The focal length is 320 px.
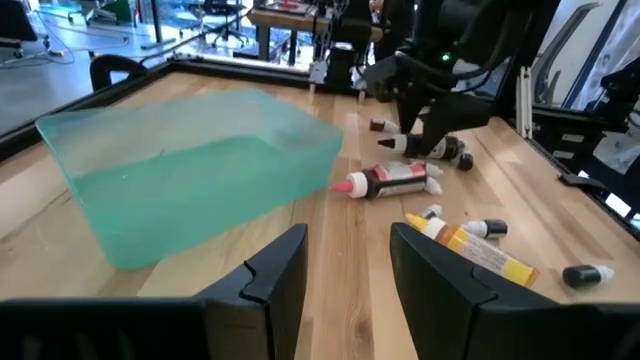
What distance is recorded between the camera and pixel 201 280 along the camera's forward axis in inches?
10.13

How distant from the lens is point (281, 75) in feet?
2.375

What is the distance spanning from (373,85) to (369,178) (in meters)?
0.116

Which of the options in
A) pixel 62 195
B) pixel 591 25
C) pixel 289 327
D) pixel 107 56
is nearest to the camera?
pixel 289 327

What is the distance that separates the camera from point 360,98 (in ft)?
2.251

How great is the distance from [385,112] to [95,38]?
4.298m

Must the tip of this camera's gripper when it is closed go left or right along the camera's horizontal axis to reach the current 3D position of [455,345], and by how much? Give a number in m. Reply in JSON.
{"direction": "right", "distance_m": 0.017}

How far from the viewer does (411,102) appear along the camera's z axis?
448 millimetres

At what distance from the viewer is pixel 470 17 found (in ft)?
0.995

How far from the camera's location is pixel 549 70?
6.761 ft

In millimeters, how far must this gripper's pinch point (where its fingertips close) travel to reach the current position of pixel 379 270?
192

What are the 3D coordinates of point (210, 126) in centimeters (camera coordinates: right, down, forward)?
(-15.3, -7.8, 44.5)

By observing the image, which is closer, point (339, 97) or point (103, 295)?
point (103, 295)

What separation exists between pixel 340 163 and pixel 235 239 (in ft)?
0.645

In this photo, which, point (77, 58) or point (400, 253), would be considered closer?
point (400, 253)

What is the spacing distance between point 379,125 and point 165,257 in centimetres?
40.1

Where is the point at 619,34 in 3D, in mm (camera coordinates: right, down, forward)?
(1935, -966, 2090)

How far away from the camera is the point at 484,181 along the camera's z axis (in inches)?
17.84

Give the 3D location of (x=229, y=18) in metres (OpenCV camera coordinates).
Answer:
(-1.119, -1.990, 3.894)

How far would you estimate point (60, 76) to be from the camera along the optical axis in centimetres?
288.6

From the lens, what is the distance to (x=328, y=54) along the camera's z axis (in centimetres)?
68.6

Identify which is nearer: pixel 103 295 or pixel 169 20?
pixel 103 295

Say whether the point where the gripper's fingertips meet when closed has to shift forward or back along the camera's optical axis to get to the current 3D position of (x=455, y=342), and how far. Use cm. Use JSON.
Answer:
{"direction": "back", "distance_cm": 4.6}

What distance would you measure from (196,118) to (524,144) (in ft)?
1.861

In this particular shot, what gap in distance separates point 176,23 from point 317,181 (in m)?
4.476

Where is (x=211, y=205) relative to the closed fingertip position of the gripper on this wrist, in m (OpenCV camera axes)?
(-0.105, 0.000, 0.167)

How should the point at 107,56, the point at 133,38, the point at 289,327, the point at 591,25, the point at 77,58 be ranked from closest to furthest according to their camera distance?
the point at 289,327 < the point at 107,56 < the point at 591,25 < the point at 77,58 < the point at 133,38
